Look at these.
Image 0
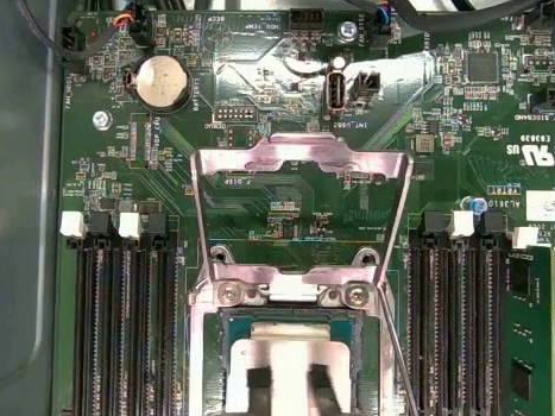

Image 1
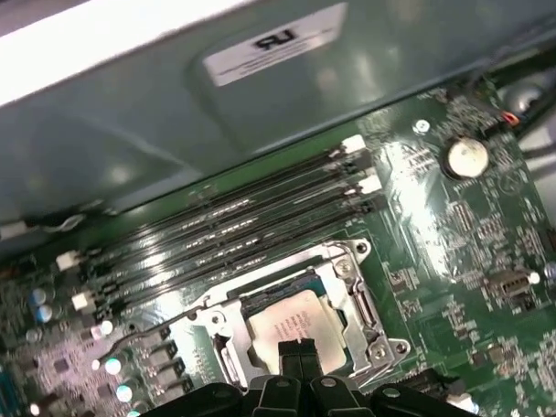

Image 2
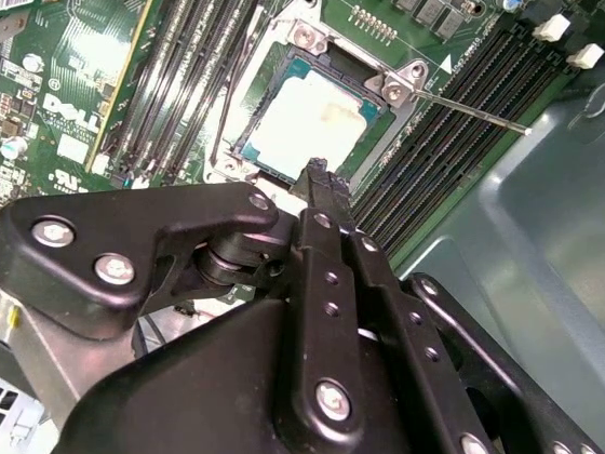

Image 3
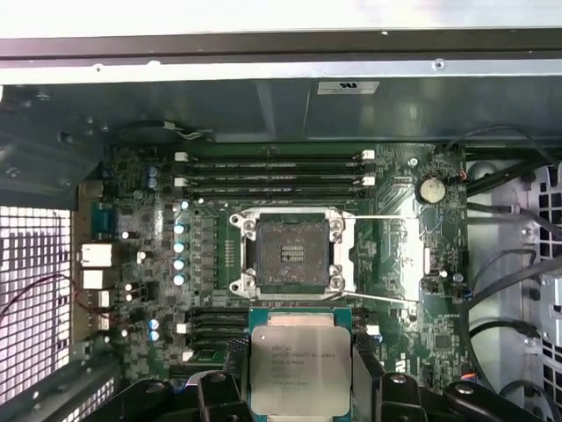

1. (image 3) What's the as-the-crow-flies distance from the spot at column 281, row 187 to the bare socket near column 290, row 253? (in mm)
approximately 54 millimetres
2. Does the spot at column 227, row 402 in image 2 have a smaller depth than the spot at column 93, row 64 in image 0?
yes
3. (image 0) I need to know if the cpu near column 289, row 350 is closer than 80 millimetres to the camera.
no
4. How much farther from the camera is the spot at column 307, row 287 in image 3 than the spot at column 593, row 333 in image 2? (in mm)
140 millimetres
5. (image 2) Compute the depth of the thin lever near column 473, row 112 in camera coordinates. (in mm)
approximately 152 millimetres
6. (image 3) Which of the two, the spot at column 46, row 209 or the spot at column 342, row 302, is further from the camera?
the spot at column 342, row 302
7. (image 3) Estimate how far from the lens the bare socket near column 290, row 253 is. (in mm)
approximately 284 millimetres
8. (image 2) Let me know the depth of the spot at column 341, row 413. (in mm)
approximately 61 millimetres
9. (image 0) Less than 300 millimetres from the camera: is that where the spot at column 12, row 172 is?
yes
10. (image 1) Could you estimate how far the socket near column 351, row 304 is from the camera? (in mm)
approximately 181 millimetres
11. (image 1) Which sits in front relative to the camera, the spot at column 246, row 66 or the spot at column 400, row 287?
the spot at column 246, row 66
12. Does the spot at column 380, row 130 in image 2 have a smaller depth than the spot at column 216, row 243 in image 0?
no
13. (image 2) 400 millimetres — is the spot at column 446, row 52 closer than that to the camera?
yes
